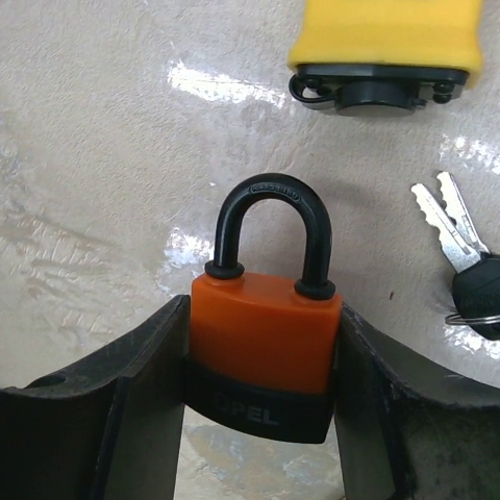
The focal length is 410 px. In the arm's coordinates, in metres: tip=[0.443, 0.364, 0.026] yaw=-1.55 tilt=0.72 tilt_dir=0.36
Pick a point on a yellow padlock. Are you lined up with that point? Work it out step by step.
Yellow padlock: at (397, 54)
Where the gripper would land, going straight down: (266, 298)
Error right in the picture ≈ 0.042 m
Error up in the picture ≈ 0.076 m
Picture right, in the arm's axes = (cos(yaw), sin(yaw)) = (cos(-1.55), sin(-1.55)) = (0.021, -1.000)
Picture up, in the arm's axes = (-sin(yaw), cos(yaw)) = (1.000, 0.021)
Move = error right · picture right + error up · picture up = 0.042 · (0.021, -1.000) + 0.076 · (1.000, 0.021) = (0.077, -0.040) m
New position = tip + move = (0.443, 0.364) + (0.077, -0.040) = (0.520, 0.324) m
Length of the move = √(0.077² + (-0.040)²) = 0.087 m
Lined up (within 0.02 m)? 0.087 ≥ 0.02, so no
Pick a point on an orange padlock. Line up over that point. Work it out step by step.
Orange padlock: at (263, 330)
Where the gripper would land, going straight down: (266, 298)
Error right in the picture ≈ 0.012 m
Error up in the picture ≈ 0.008 m, after correcting for the viewing angle (in raw pixels, the point is below the landing spot)
Picture right, in the arm's axes = (cos(yaw), sin(yaw)) = (cos(-1.55), sin(-1.55)) = (0.021, -1.000)
Picture up, in the arm's axes = (-sin(yaw), cos(yaw)) = (1.000, 0.021)
Move = error right · picture right + error up · picture up = 0.012 · (0.021, -1.000) + 0.008 · (1.000, 0.021) = (0.008, -0.012) m
New position = tip + move = (0.443, 0.364) + (0.008, -0.012) = (0.451, 0.352) m
Length of the move = √(0.008² + (-0.012)²) = 0.014 m
Lined up to begin with (within 0.02 m)? 0.014 < 0.02, so yes
